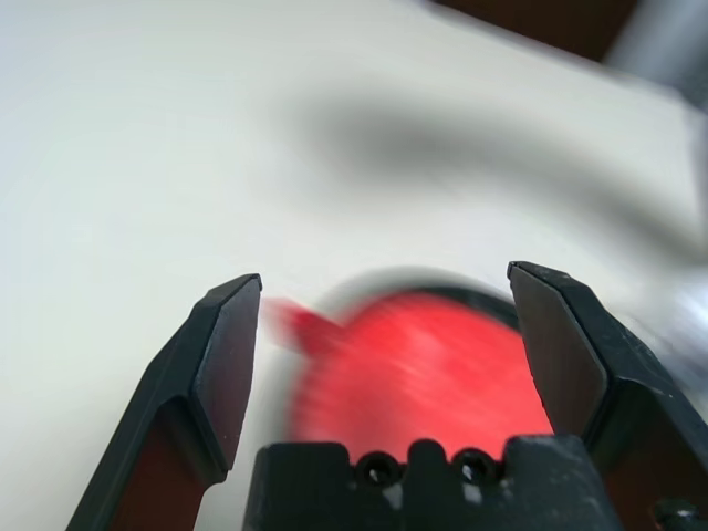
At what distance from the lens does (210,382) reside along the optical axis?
8.6cm

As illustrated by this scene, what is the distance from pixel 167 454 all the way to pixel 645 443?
8.1 centimetres

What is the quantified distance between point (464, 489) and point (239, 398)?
0.059 meters

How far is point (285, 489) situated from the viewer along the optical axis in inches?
2.40

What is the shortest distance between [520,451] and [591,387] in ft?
0.084

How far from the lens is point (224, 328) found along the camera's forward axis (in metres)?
0.096

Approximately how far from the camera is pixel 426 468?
0.063 meters

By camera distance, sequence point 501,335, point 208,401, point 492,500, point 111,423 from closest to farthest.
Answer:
point 492,500 → point 208,401 → point 111,423 → point 501,335

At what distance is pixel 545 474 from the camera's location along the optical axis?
60 mm

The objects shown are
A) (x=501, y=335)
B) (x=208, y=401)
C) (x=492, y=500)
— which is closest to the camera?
(x=492, y=500)

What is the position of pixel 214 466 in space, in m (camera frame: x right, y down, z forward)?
(-0.028, 0.040, 0.087)

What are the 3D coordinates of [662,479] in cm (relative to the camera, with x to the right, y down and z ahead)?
(4.8, 3.3, 6.8)

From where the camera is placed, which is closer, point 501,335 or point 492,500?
point 492,500

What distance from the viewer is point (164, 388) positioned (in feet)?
0.254

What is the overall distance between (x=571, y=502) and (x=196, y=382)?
63 millimetres

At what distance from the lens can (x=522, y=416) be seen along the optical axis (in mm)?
215

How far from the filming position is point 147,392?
0.077 m

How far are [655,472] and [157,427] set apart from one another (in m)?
0.082

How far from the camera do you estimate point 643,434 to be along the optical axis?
0.237ft

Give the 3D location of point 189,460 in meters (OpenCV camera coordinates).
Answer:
(-0.031, 0.036, 0.082)

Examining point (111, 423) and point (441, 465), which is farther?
point (111, 423)
